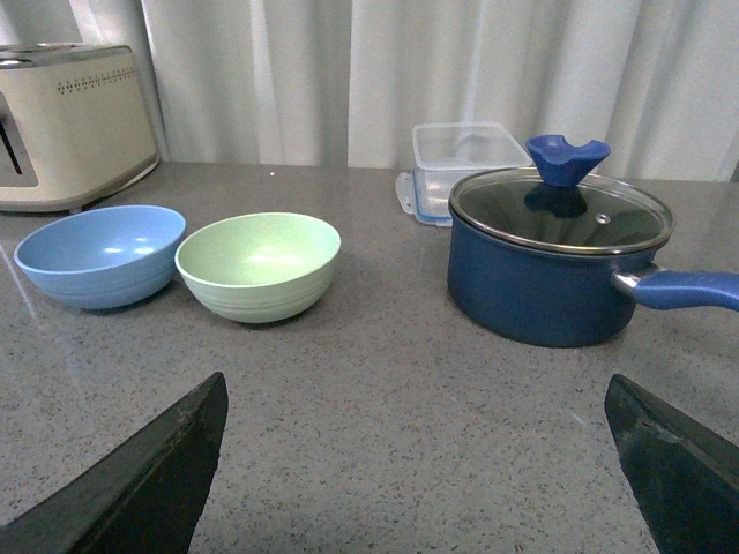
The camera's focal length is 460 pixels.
Does pixel (627, 504) appear deeper in the image than pixel (492, 178)? Yes or no? Answer: no
Does pixel (253, 259) appear deeper in the image than pixel (398, 536)? Yes or no? Answer: yes
Does pixel (555, 324) appear deeper in the image than pixel (333, 76)? Yes or no? Answer: no
For this image, determine the depth of pixel (280, 136). Report lengths in millimetres. Answer: around 738 millimeters
